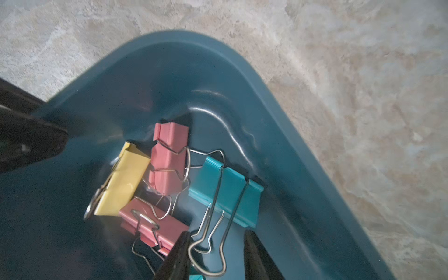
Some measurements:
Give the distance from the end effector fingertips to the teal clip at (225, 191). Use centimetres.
3.3 cm
